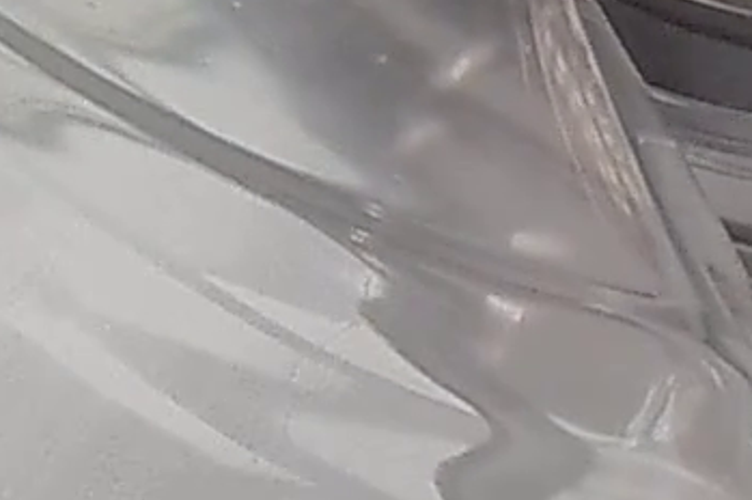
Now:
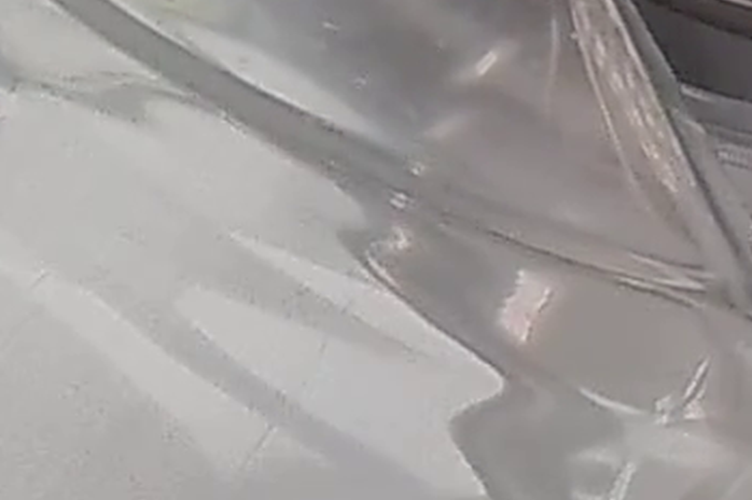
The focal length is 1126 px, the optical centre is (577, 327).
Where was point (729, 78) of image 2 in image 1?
[708, 83]
